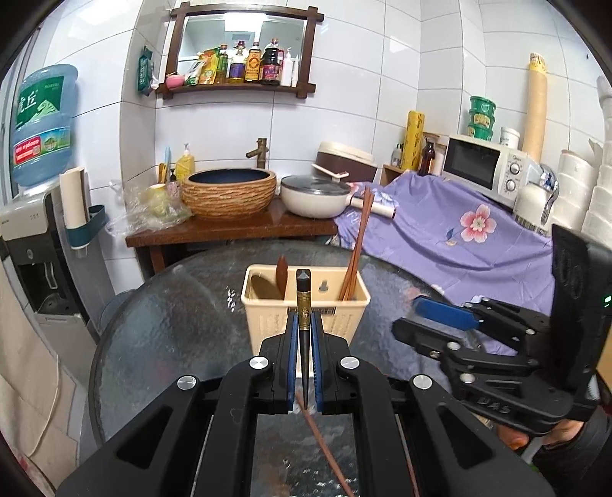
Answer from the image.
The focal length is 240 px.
Where along the depth axis is the purple flowered cloth @ (451, 236), counting from the camera? Round it. Don't use digits. Thirty-two inches
Is the woven basin @ (230, 190) nearer the camera than the brown wooden spoon @ (282, 273), or is it the reverse? The brown wooden spoon
Estimate how far from the lens the microwave @ (486, 164) is. Round it. Don't use digits. Twenty-nine inches
The cream plastic utensil basket @ (270, 318) or pixel (395, 273), farther from camera? Pixel (395, 273)
Could you estimate how far the wooden counter @ (230, 229) is from the camera? Round it. Don't use digits. Thirty inches
Tell me the distance from the camera to the white pot @ (316, 196). Round it. Don't use digits. Thirty-two inches
